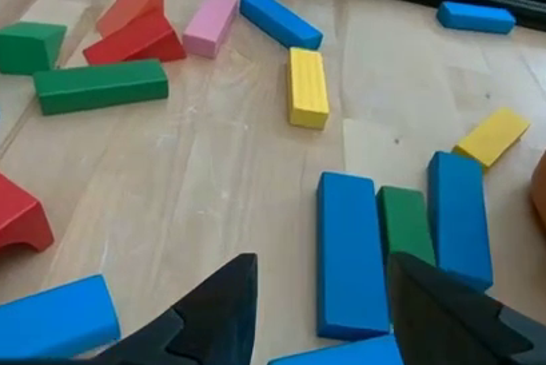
[INFO] the green block seen at (x=103, y=86) end-to-end length: 7.2 centimeters
[INFO] grip width for the long blue block seen at (x=351, y=281): 3.1 centimeters
[INFO] which farther the long blue block seen at (x=351, y=281) or the green block seen at (x=103, y=86): the green block
[INFO] the green block seen at (x=103, y=86)_width: 2.5 centimeters
